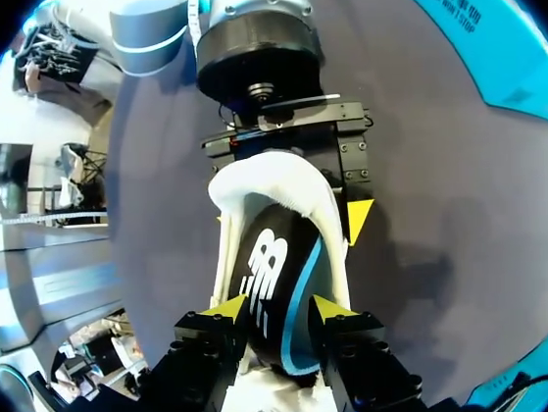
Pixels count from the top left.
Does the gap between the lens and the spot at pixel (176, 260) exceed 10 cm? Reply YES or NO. YES
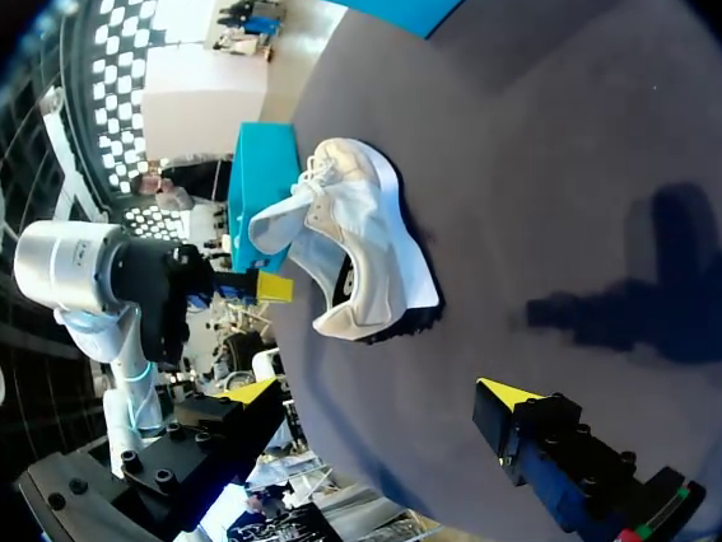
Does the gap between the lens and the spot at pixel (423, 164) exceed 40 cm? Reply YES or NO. NO
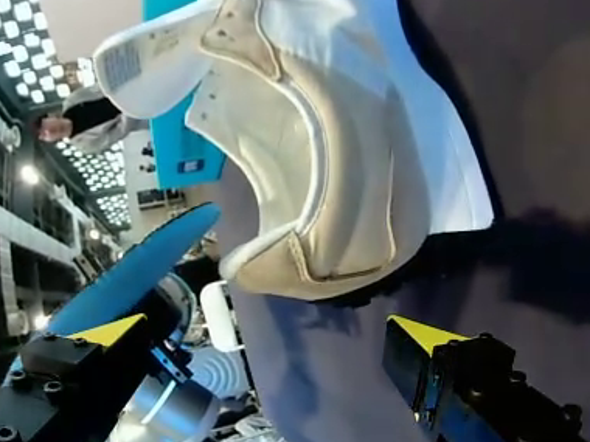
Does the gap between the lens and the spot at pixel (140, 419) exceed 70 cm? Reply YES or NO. NO
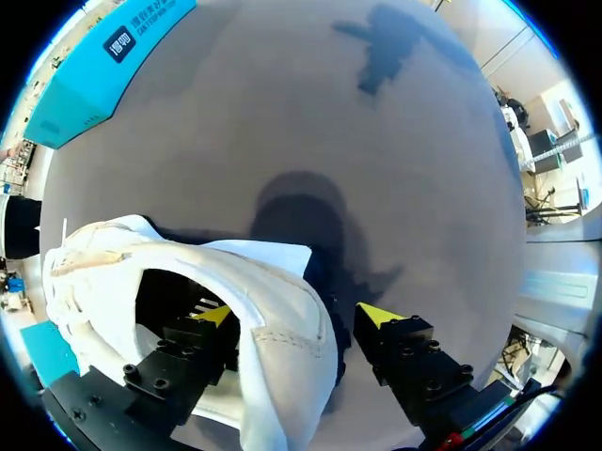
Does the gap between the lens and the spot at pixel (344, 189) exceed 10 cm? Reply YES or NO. YES
